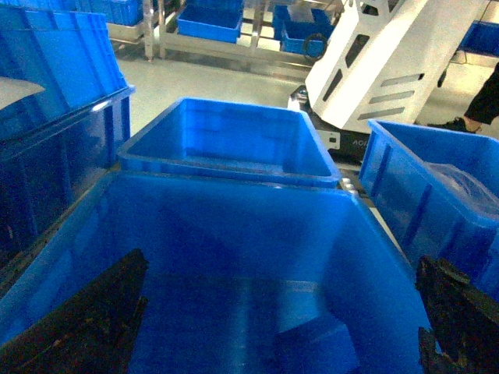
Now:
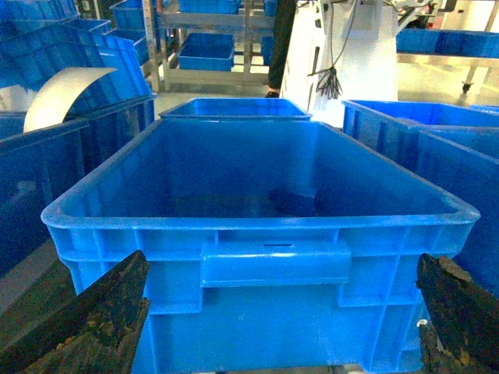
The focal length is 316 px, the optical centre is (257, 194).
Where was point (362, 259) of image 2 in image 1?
out of view
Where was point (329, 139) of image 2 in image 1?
[365, 241]
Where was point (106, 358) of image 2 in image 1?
on the gripper
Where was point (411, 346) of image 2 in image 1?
out of view
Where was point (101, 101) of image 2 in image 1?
[34, 121]
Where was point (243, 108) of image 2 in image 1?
[243, 118]
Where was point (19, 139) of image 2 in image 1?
out of view
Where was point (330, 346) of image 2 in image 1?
out of view
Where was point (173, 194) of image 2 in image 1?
hidden
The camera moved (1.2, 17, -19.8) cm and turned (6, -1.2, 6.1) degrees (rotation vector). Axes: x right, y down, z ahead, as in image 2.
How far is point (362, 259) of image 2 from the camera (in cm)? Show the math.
In image 1: out of view, so can't triangulate
Depth by eye ≈ 23.2 cm
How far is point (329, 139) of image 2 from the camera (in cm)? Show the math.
In image 1: (365, 241)
Lens distortion: small
Without the rotation = (365, 241) rotated by (-6, 1.2, -6.1) degrees = (381, 263)
Shift in y = 263 − 139 = 124 px
Pixels from centre = 263 − 194 = 69 px
Depth = (focal length × move down − pixels from centre × move ahead) ÷ shift = (316 × 17 − 69 × (-19.8)) ÷ 124 = (5372 − (-1366.2)) ÷ 124 = 6738.2 ÷ 124 = 54.3 cm
